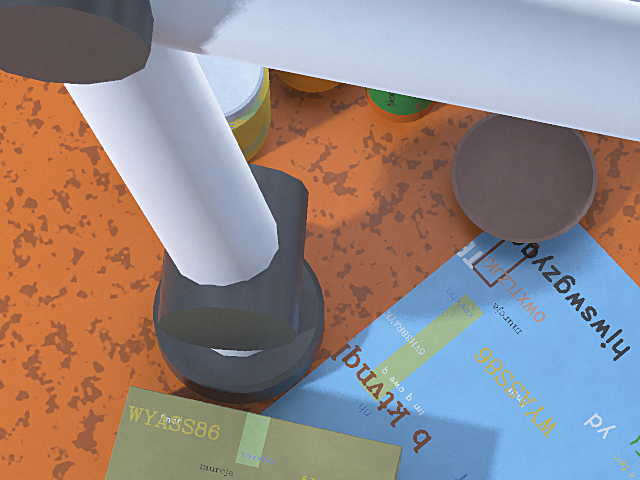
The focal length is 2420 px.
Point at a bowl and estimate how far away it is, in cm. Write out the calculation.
Location: (523, 177)
Endpoints: (451, 167), (594, 195)
Apparent size = sqrt((594 - 451)^2 + (195 - 167)^2) = 146 px
Actual size ≈ 10.4 cm
Distance from the camera = focal length * actual size / apparent size = 2420 * 10.4 / 146 = 172.4 cm
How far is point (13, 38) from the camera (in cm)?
116.0
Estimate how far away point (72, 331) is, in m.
1.717
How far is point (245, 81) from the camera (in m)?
1.675
